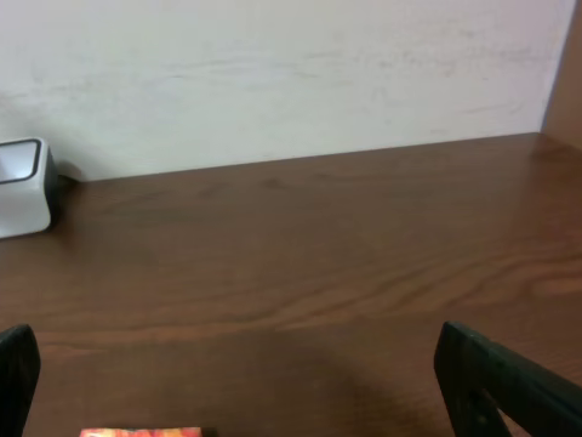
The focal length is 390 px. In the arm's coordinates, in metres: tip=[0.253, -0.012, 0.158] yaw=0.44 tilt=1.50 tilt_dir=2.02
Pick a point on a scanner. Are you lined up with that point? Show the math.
Scanner: pixel (12, 188)
Where the gripper would land if it went straight down: below the image
Gap right in the image ~ -0.268 m
Gap up in the image ~ 0.340 m
Image right, in the arm's axes = (cos(yaw), sin(yaw)) = (cos(0.44), sin(0.44)) = (0.905, 0.426)
Image up, in the arm's axes = (-sin(yaw), cos(yaw)) = (-0.426, 0.905)
Move = gap right * image right + gap up * image up = -0.268 * (0.905, 0.426) + 0.340 * (-0.426, 0.905) = (-0.387, 0.194) m
Target = tip + move = (0.253, -0.012) + (-0.387, 0.194) = (-0.134, 0.182) m
Distance to move = sqrt((-0.387)**2 + 0.194**2) = 0.433 m
Lined up (within 0.02 m)? 0.433 >= 0.02, so no
